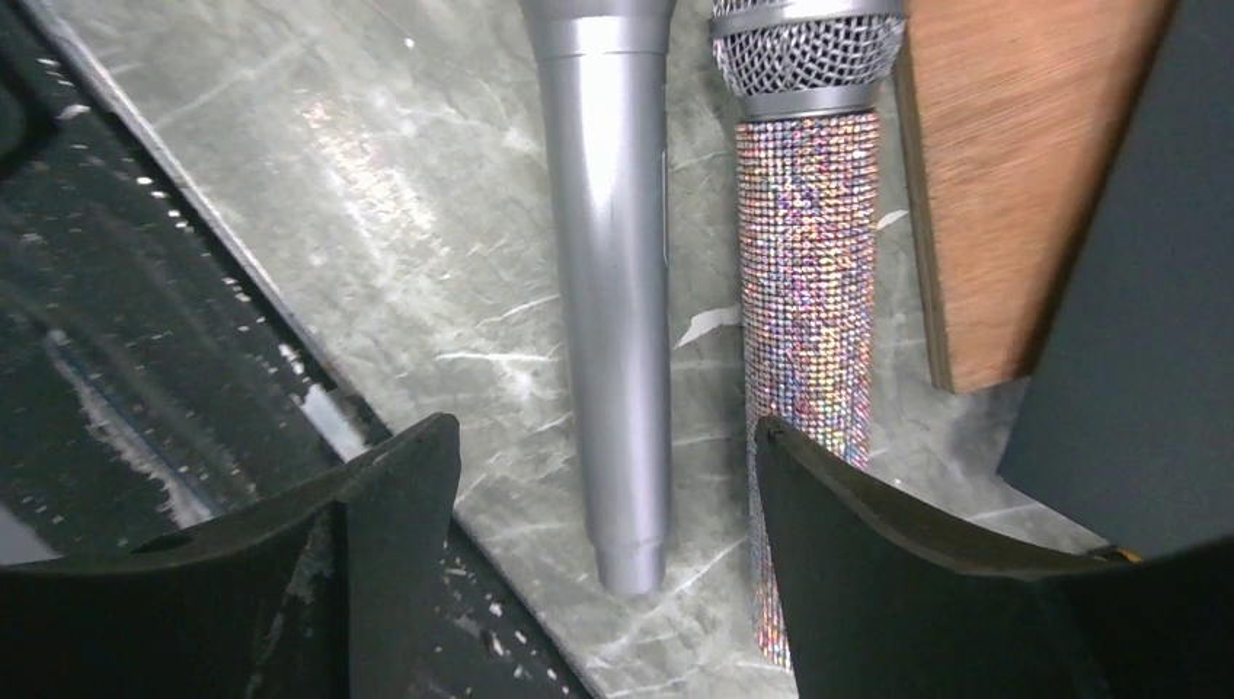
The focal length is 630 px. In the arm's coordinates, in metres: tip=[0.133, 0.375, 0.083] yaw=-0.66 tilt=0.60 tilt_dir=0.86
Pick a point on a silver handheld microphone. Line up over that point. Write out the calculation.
Silver handheld microphone: at (611, 277)
Spot straight below the gripper: (605, 373)
Error right in the picture ≈ 0.002 m
Error up in the picture ≈ 0.029 m
Picture right, in the arm's axes = (cos(yaw), sin(yaw)) = (cos(-0.66), sin(-0.66)) = (0.790, -0.613)
Picture up, in the arm's axes = (-sin(yaw), cos(yaw)) = (0.613, 0.790)
Move = error right · picture right + error up · picture up = 0.002 · (0.790, -0.613) + 0.029 · (0.613, 0.790) = (0.019, 0.022) m
New position = tip + move = (0.133, 0.375) + (0.019, 0.022) = (0.152, 0.397) m
Distance to move = √(0.019² + 0.022²) = 0.029 m
Lined up before the move (within 0.02 m)? 0.029 ≥ 0.02, so no
